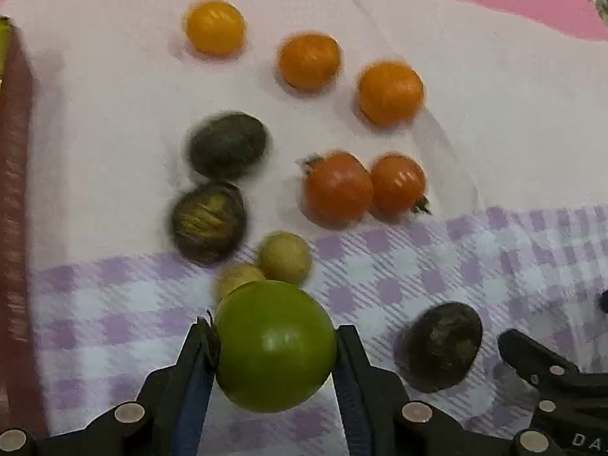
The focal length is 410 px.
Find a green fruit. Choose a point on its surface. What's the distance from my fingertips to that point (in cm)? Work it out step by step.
Where the fingertips would meet: pixel (273, 339), depth: about 13.1 cm
Green fruit: pixel (275, 346), depth: about 10.6 cm
Ahead = object depth - fingertip depth = 10.6 - 13.1 = -2.5 cm
Right of the fingertips: about 0.1 cm
Down from the fingertips: about -0.4 cm
Straight-line distance = sqrt(ahead^2 + right^2 + down^2) = sqrt((-2.5)^2 + 0.1^2 + (-0.4)^2) = 2.5 cm
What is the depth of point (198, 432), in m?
0.09
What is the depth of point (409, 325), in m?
0.18
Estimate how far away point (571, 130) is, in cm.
27.4
